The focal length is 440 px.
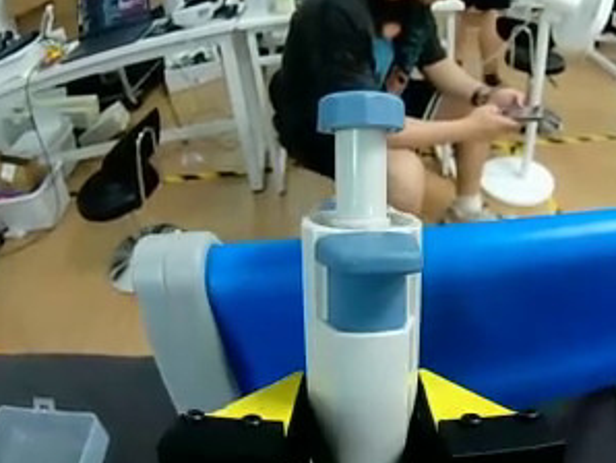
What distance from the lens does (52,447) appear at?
0.325 metres

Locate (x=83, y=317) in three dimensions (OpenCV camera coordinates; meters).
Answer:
(-0.888, 0.341, 1.549)

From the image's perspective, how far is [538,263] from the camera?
0.353ft

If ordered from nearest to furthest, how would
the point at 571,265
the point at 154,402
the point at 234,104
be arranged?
the point at 571,265, the point at 154,402, the point at 234,104

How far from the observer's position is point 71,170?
7.657 ft

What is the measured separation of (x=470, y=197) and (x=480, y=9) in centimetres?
91.7

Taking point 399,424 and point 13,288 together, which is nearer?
point 399,424

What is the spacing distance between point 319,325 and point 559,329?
82mm

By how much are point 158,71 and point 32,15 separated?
111.9cm

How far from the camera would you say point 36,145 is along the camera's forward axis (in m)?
2.088

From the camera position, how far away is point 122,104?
106.14 inches

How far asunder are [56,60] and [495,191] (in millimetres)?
1892

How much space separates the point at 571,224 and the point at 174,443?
0.114 meters

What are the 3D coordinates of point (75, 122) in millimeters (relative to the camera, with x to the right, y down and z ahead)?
(-1447, -640, 2376)

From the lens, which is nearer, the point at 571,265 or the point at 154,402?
the point at 571,265

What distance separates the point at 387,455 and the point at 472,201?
1505mm

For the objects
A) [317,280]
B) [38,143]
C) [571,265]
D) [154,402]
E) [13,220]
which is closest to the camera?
[317,280]

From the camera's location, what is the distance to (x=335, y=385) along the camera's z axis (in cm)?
8.4

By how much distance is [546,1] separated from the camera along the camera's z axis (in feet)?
3.662

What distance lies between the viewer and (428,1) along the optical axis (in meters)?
0.921

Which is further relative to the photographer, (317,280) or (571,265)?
(571,265)

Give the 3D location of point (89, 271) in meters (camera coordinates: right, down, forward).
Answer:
(-0.945, 0.180, 1.728)

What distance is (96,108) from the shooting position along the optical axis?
2.434 meters
